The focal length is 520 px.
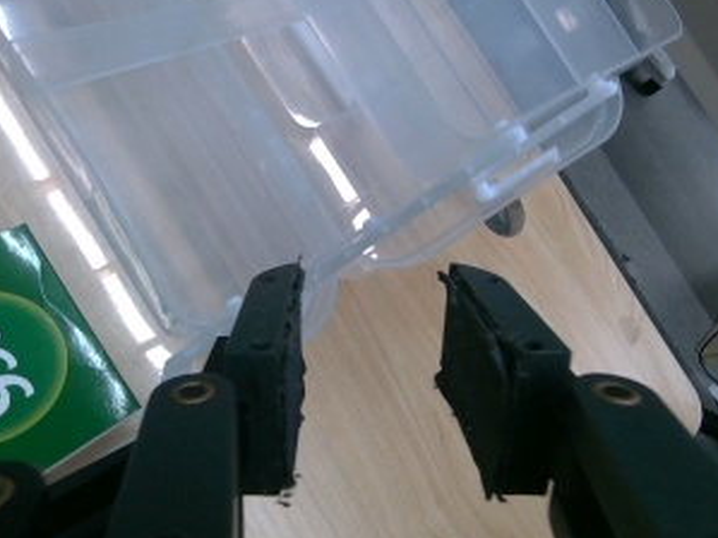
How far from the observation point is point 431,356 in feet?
1.16

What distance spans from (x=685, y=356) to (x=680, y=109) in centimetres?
88.5

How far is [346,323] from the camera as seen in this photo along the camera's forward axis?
332 millimetres

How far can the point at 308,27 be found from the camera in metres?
0.36

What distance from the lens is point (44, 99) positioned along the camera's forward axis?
0.28 m

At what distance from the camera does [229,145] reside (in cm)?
31.8

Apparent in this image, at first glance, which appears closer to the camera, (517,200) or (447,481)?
(447,481)

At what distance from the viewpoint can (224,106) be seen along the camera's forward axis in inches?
12.74

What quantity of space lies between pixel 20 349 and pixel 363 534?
8.39 inches

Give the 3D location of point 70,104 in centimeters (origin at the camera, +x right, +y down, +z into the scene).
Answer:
(-16.4, -9.4, 28.8)

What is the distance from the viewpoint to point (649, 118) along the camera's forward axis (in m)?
1.71

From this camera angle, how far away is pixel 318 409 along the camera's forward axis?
30.8 cm

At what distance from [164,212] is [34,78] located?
0.342 feet

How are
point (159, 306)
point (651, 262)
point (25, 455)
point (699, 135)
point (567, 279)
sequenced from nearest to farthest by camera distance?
point (25, 455)
point (159, 306)
point (567, 279)
point (651, 262)
point (699, 135)

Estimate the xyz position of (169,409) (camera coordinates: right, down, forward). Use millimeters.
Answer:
(-24, 18, 64)

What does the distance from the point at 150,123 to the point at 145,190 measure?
44 mm

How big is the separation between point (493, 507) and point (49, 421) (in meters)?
0.28

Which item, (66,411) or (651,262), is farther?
(651,262)

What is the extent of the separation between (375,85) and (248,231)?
0.14m

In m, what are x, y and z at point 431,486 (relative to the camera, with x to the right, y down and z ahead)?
(0.044, 0.135, 0.325)

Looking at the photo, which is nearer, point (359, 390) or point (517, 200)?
point (359, 390)

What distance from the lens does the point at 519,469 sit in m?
0.08

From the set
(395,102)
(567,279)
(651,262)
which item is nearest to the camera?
(395,102)
